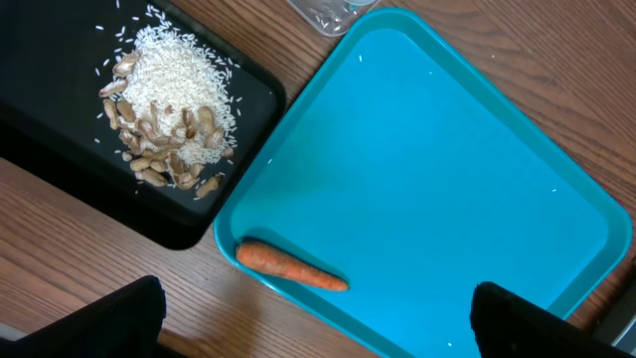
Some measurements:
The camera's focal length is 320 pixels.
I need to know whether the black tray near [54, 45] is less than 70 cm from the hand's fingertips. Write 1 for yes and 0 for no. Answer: 1
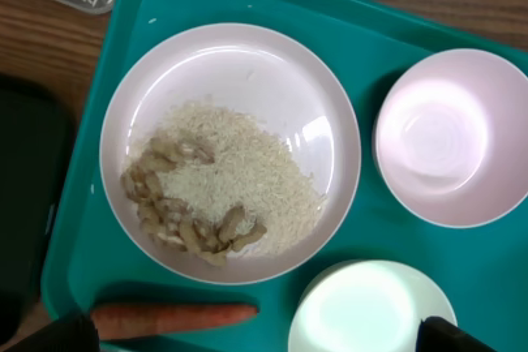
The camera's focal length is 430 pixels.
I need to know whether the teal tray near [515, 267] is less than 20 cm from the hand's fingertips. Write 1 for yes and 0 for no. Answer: 0
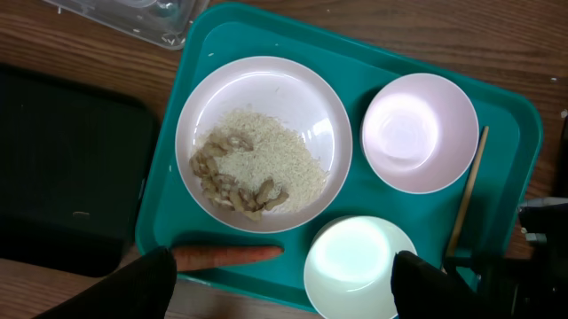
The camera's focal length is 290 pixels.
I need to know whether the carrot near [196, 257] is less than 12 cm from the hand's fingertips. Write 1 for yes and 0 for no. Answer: 0
